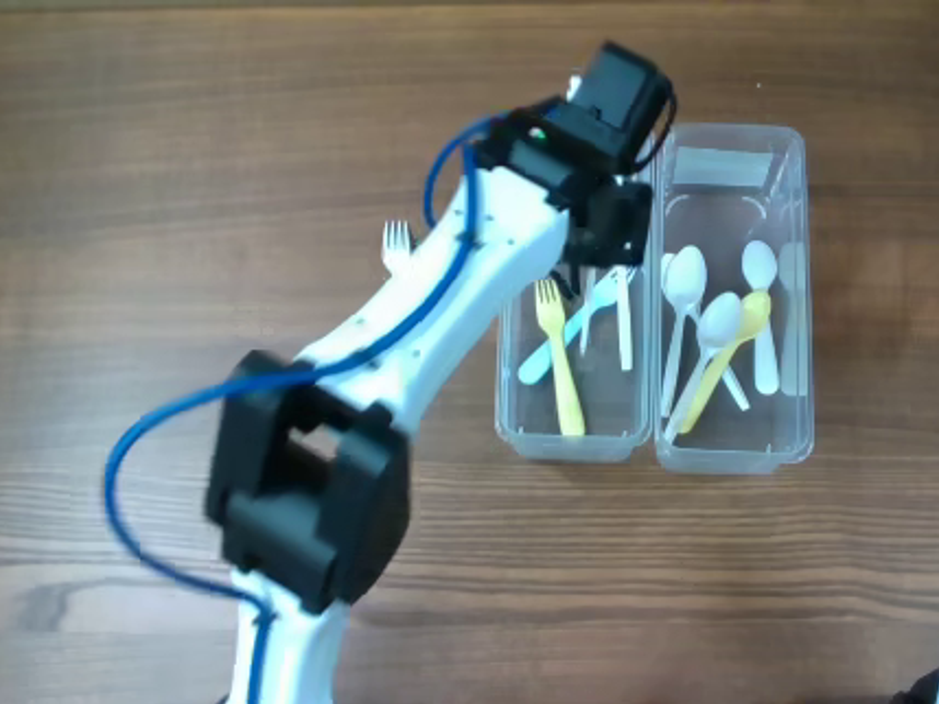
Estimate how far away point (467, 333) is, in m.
0.540
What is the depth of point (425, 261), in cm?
52.9
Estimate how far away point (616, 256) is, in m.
0.757
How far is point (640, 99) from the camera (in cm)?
65.0
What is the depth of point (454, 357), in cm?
54.2
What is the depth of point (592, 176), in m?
0.581
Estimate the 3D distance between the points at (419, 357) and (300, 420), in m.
0.074
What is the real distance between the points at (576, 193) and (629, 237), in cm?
19.1
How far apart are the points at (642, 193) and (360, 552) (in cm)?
38.3
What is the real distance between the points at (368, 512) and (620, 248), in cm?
35.7
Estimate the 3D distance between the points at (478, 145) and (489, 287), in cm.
9.3
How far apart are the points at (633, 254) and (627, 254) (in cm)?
0.5
